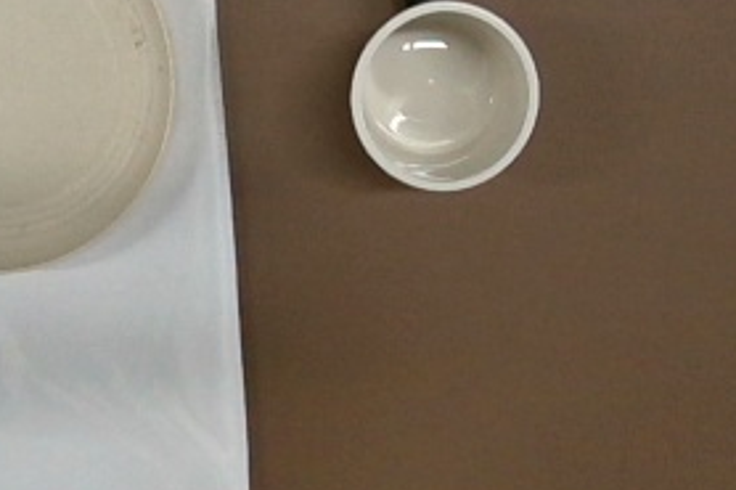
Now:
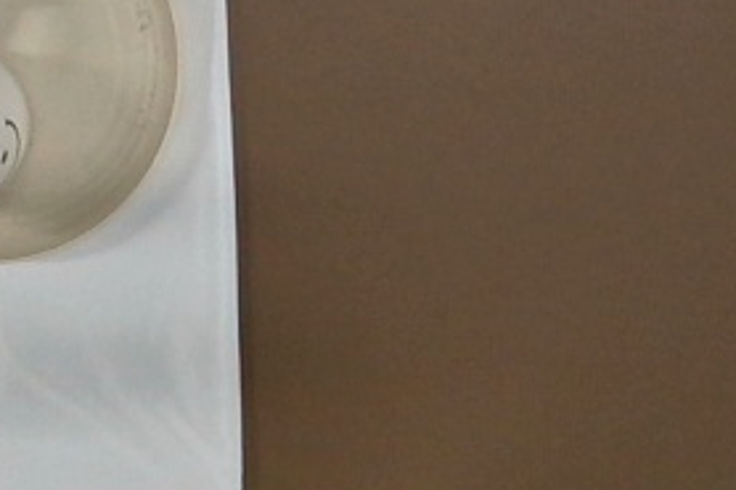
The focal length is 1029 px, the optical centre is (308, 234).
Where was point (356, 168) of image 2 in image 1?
[346, 170]
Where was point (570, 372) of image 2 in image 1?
[560, 360]
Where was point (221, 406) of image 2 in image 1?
[225, 402]
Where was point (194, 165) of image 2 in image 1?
[191, 173]
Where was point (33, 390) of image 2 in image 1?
[46, 392]
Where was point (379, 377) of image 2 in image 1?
[376, 370]
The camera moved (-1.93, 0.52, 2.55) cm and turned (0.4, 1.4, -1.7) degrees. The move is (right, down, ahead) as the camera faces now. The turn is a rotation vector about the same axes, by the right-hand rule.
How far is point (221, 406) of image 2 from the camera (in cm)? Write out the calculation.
Match in image 1: (225, 402)
Lens distortion: small
Corrected for the turn = (225, 402) rotated by (-0.4, -1.4, 1.7) degrees = (194, 407)
Disparity in x = 194 - 221 = -27 px
Pixels from centre = 194 - 308 = -114 px
Depth = (focal length * move right - pixels from centre * move ahead) / disparity = (1029 * (-1.93) - (-114) * 2.55) / (-27) = (-1985.97 - (-290.7)) / (-27) = -1695.27 / (-27) = 62.8 cm
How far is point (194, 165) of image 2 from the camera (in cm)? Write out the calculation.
Match in image 1: (191, 173)
Lens distortion: small
Corrected for the turn = (191, 173) rotated by (-0.4, -1.4, 1.7) degrees = (167, 176)
Disparity in x = 167 - 194 = -27 px
Pixels from centre = 167 - 308 = -141 px
Depth = (focal length * move right - pixels from centre * move ahead) / disparity = (1029 * (-1.93) - (-141) * 2.55) / (-27) = (-1985.97 - (-359.55)) / (-27) = -1626.42 / (-27) = 60.2 cm
